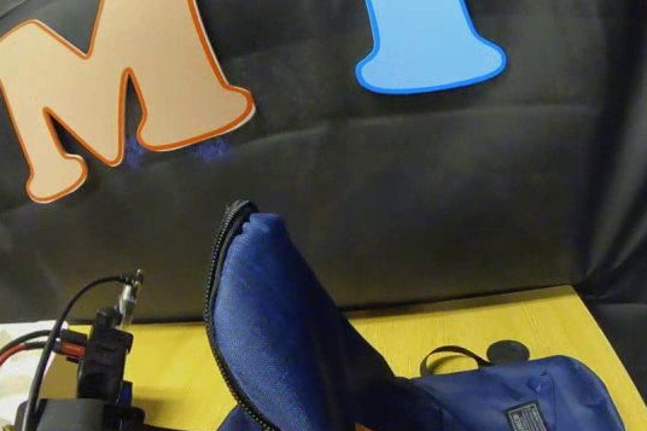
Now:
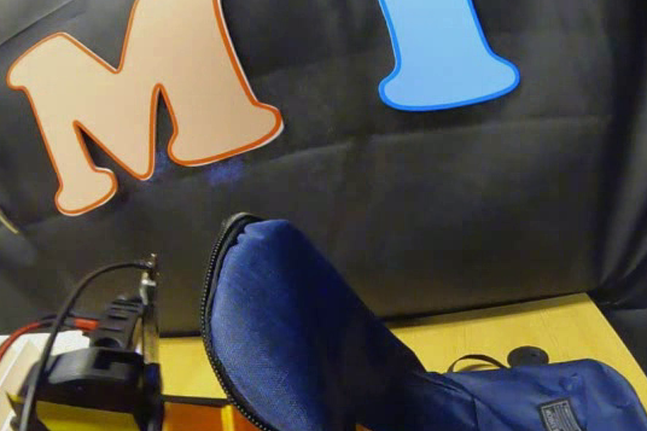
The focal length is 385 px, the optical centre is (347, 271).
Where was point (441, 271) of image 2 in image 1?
[419, 260]
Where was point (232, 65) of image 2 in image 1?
[203, 48]
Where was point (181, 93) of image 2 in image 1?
[151, 77]
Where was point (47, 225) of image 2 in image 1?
[20, 212]
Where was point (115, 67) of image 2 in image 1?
[84, 52]
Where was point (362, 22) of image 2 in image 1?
[340, 2]
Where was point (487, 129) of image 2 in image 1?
[470, 114]
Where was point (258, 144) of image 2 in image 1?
[229, 128]
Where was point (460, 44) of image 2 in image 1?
[443, 25]
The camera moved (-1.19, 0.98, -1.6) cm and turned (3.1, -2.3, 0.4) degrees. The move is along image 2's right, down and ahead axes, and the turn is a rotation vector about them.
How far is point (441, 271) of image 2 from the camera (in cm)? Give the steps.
In image 1: (419, 260)
Lens distortion: small
Without the rotation = (419, 260) rotated by (-3.1, 2.3, -0.4) degrees = (435, 280)
Shift in y = 280 - 271 = 9 px, too small to triangulate
Depth ≈ 47.7 cm
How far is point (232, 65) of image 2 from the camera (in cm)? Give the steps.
In image 1: (203, 48)
Lens distortion: too large to triangulate
Depth ≈ 34.2 cm
